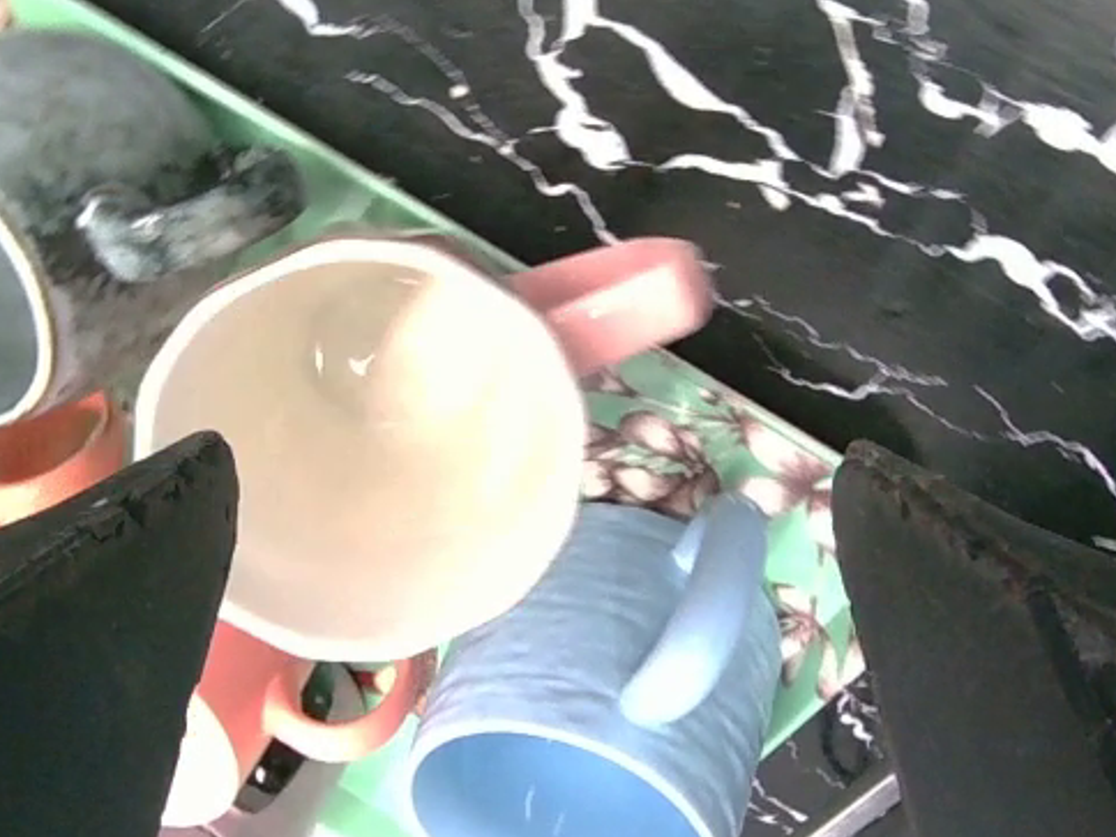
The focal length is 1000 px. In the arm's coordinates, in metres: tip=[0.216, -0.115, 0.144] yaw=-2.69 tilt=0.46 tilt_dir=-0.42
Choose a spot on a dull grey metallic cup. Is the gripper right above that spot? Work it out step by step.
Dull grey metallic cup: pixel (17, 206)
Going straight down, the gripper lands at: (620, 291)
Gap right in the picture ≈ -0.133 m
Gap up in the picture ≈ 0.006 m
Picture right, in the arm's axes = (cos(yaw), sin(yaw)) = (cos(-2.69), sin(-2.69)) = (-0.900, -0.436)
Picture up, in the arm's axes = (-sin(yaw), cos(yaw)) = (0.436, -0.900)
Move = gap right × picture right + gap up × picture up = -0.133 × (-0.900, -0.436) + 0.006 × (0.436, -0.900) = (0.122, 0.053) m
Goal = tip + move = (0.216, -0.115) + (0.122, 0.053) = (0.338, -0.062) m
Length of the move = √(0.122² + 0.053²) = 0.133 m
Lined up (within 0.02 m)? 0.133 ≥ 0.02, so no
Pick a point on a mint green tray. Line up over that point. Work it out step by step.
Mint green tray: pixel (683, 441)
Going straight down, the gripper lands at: (620, 291)
Gap right in the picture ≈ 0.005 m
Gap up in the picture ≈ -0.084 m
Picture right, in the arm's axes = (cos(yaw), sin(yaw)) = (cos(-2.69), sin(-2.69)) = (-0.900, -0.436)
Picture up, in the arm's axes = (-sin(yaw), cos(yaw)) = (0.436, -0.900)
Move = gap right × picture right + gap up × picture up = 0.005 × (-0.900, -0.436) + (-0.084) × (0.436, -0.900) = (-0.041, 0.073) m
Goal = tip + move = (0.216, -0.115) + (-0.041, 0.073) = (0.175, -0.042) m
Length of the move = √((-0.041)² + 0.073²) = 0.084 m
Lined up before the move (within 0.02 m)? 0.084 ≥ 0.02, so no
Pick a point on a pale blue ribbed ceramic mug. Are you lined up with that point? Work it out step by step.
Pale blue ribbed ceramic mug: pixel (596, 718)
Going straight down, the gripper lands at: (620, 291)
Gap right in the picture ≈ 0.001 m
Gap up in the picture ≈ -0.114 m
Picture right, in the arm's axes = (cos(yaw), sin(yaw)) = (cos(-2.69), sin(-2.69)) = (-0.900, -0.436)
Picture up, in the arm's axes = (-sin(yaw), cos(yaw)) = (0.436, -0.900)
Move = gap right × picture right + gap up × picture up = 0.001 × (-0.900, -0.436) + (-0.114) × (0.436, -0.900) = (-0.051, 0.102) m
Goal = tip + move = (0.216, -0.115) + (-0.051, 0.102) = (0.165, -0.013) m
Length of the move = √((-0.051)² + 0.102²) = 0.114 m
Lined up (within 0.02 m)? 0.114 ≥ 0.02, so no
